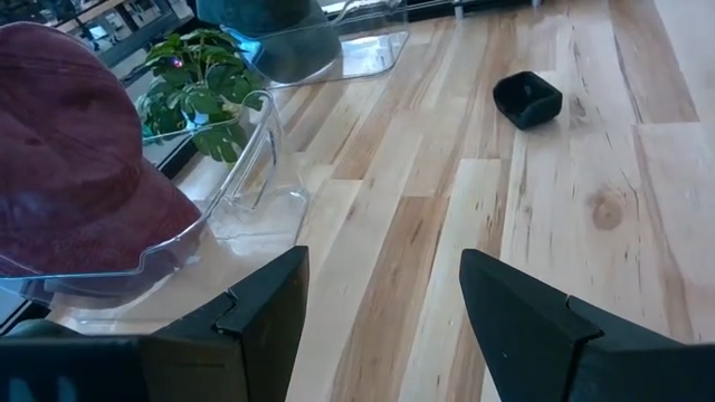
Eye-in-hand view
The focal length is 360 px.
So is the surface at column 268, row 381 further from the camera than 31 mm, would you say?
Yes.
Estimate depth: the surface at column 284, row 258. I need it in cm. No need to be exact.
Close to 9 cm.
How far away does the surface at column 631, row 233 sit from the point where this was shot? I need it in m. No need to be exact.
Roughly 0.25 m.
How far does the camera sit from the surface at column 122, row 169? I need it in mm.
Depth: 302 mm.
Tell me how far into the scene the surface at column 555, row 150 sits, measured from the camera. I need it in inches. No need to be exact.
Approximately 13 in.
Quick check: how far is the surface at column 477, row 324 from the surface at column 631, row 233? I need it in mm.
roughly 223 mm
